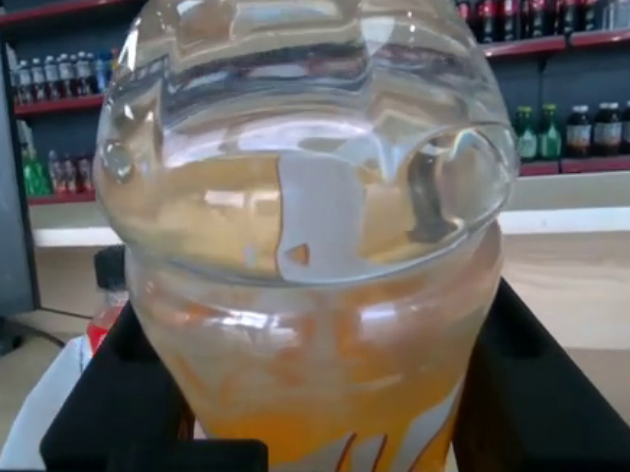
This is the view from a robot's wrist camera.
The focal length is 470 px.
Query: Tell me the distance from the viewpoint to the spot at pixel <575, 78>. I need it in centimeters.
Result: 174.9 cm
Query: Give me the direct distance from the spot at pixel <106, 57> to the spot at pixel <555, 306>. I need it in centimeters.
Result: 183.7 cm
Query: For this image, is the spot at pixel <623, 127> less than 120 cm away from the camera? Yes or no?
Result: No
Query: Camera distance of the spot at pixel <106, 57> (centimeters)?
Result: 179.8 cm
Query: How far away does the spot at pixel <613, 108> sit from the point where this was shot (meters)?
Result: 1.661 m
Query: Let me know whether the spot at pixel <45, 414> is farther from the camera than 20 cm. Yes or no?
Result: Yes
